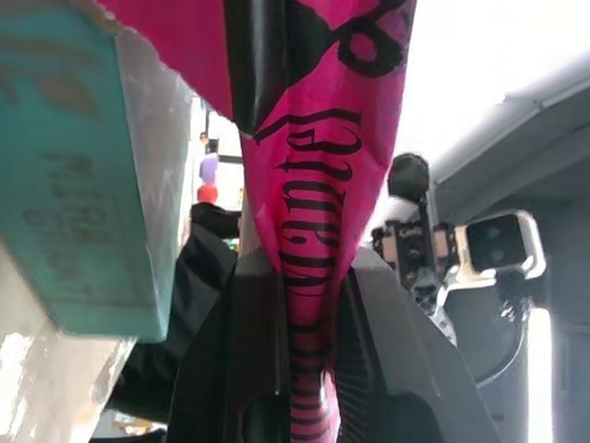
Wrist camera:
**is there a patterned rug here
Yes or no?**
No.

**Where in the image can you see a pink cover? If something is missing from the image, reply "skip".**
336,165

